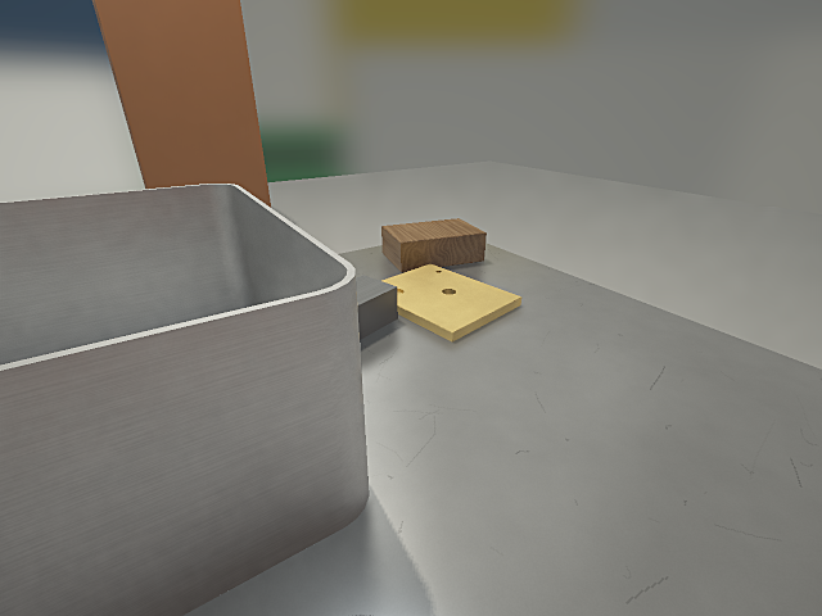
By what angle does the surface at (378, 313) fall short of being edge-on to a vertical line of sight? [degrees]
about 0°
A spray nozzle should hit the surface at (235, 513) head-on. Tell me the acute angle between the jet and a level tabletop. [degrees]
about 0°
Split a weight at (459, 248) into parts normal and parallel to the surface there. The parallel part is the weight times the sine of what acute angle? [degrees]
about 90°
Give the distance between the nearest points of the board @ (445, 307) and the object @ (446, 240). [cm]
about 0.6 cm
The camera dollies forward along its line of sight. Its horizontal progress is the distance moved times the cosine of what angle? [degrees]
about 27°
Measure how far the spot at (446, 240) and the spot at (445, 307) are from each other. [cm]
about 13.3 cm
